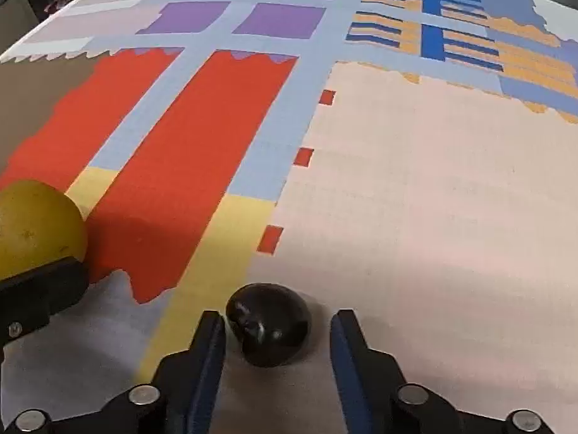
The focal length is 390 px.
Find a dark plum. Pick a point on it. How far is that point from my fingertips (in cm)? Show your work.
Where the fingertips would meet: pixel (280, 325), depth ≈ 12.9 cm
Dark plum: pixel (269, 332), depth ≈ 11.3 cm
Ahead = object depth − fingertip depth = 11.3 − 12.9 = -1.6 cm
Right of the fingertips ≈ -0.4 cm
Down from the fingertips ≈ -0.2 cm
Straight-line distance = √(ahead² + right² + down²) = √((-1.6)² + (-0.4)² + (-0.2)²) = 1.7 cm
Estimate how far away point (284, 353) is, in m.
0.115
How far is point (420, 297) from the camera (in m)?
0.137
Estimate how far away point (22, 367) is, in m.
0.127
